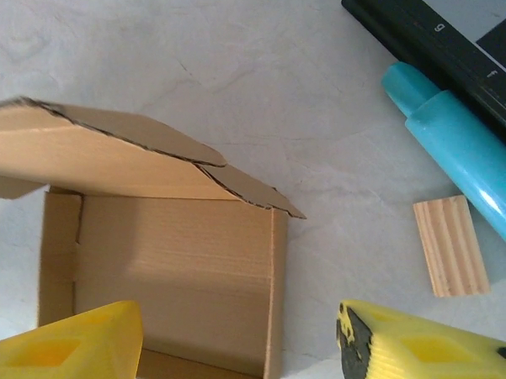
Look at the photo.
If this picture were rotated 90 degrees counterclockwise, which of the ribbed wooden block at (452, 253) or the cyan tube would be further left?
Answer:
The cyan tube.
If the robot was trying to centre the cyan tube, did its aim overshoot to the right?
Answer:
No.
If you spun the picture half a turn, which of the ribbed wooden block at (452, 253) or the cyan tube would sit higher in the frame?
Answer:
The ribbed wooden block.
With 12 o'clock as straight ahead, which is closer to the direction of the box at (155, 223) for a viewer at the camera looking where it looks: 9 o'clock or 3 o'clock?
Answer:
9 o'clock.
